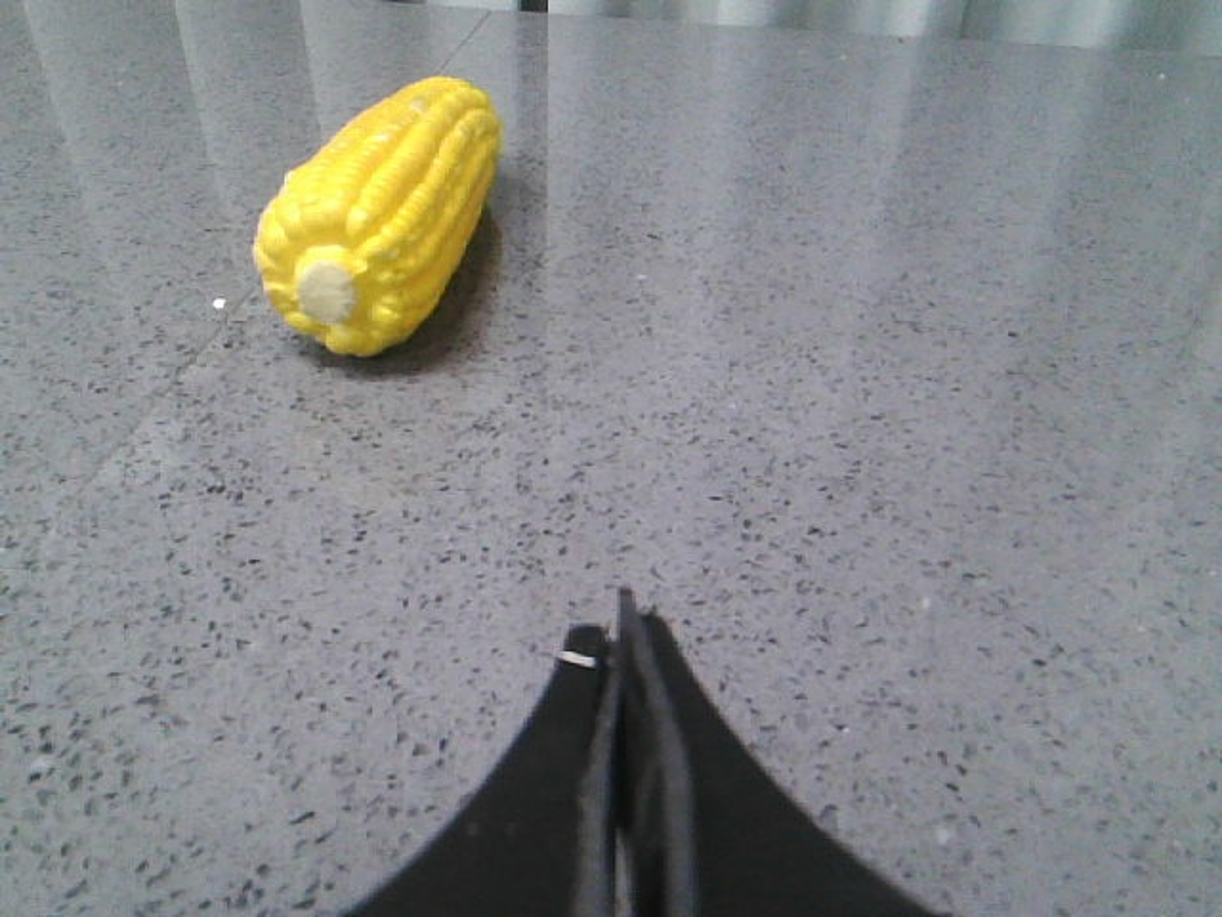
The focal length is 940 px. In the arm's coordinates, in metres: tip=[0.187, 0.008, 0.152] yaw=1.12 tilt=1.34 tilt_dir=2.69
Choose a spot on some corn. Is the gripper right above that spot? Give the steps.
Corn: at (367, 228)
Going straight down, the gripper lands at: (626, 903)
Offset right in the picture ≈ -0.062 m
Offset up in the picture ≈ 0.144 m
Picture right, in the arm's axes = (cos(yaw), sin(yaw)) = (cos(1.12), sin(1.12)) = (0.436, 0.900)
Picture up, in the arm's axes = (-sin(yaw), cos(yaw)) = (-0.900, 0.436)
Move = offset right × picture right + offset up × picture up = -0.062 × (0.436, 0.900) + 0.144 × (-0.900, 0.436) = (-0.157, 0.007) m
Goal = tip + move = (0.187, 0.008) + (-0.157, 0.007) = (0.030, 0.015) m
Distance to move = √((-0.157)² + 0.007²) = 0.157 m
Lined up (within 0.02 m)? 0.157 ≥ 0.02, so no
